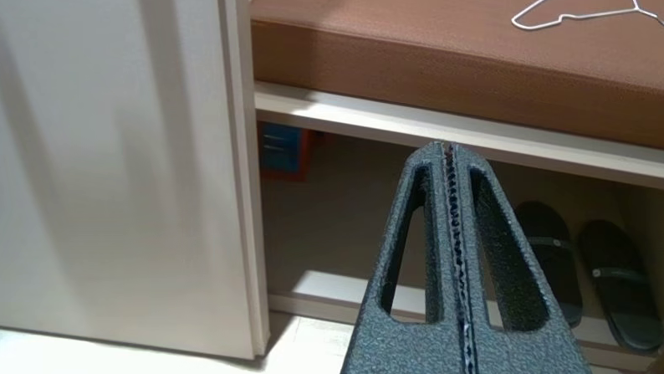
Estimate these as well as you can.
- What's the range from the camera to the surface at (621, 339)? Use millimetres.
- The camera is 827 millimetres from the surface at (621, 339).
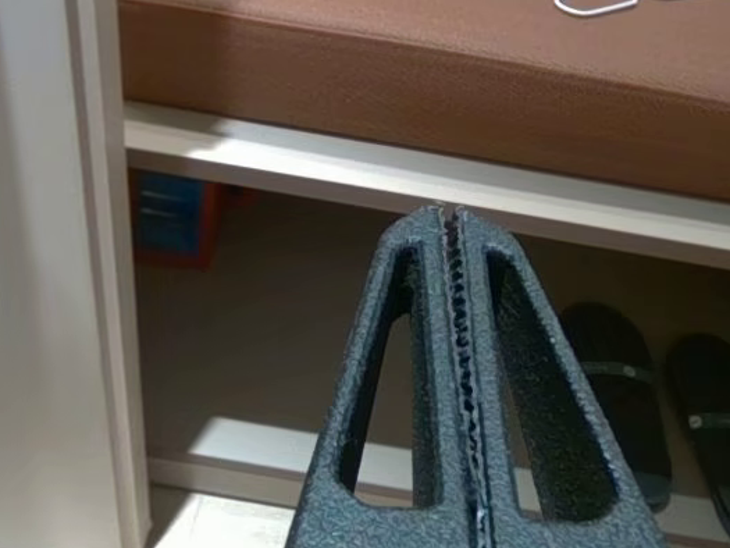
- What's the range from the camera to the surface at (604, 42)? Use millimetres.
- The camera is 660 millimetres from the surface at (604, 42).
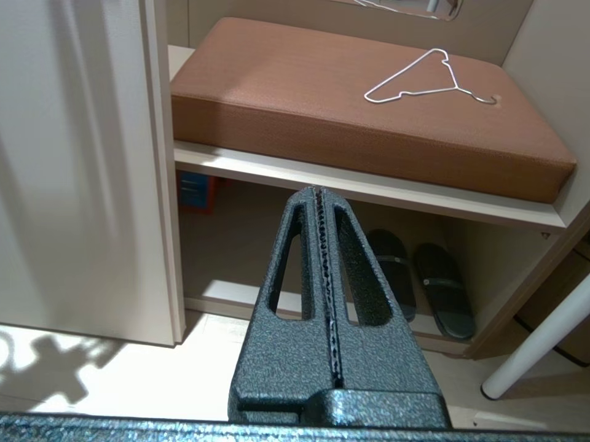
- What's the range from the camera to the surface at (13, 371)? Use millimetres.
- The camera is 760 millimetres from the surface at (13, 371).
